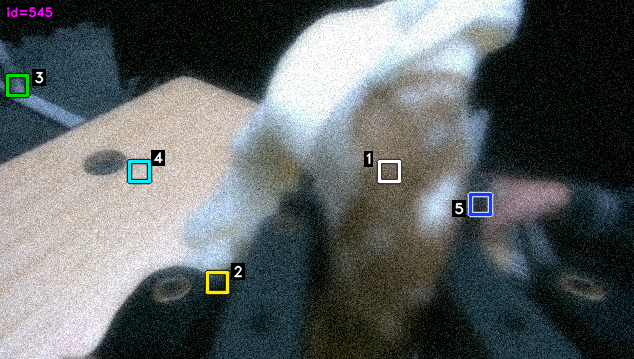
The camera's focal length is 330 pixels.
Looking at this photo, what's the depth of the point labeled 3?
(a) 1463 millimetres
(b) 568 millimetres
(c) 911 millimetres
(a) 1463 millimetres
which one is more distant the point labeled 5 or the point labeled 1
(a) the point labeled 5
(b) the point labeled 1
(a) the point labeled 5
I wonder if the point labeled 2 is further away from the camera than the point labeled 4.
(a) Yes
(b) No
(b) No
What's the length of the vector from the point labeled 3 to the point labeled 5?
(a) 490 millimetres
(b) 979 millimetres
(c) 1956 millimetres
(c) 1956 millimetres
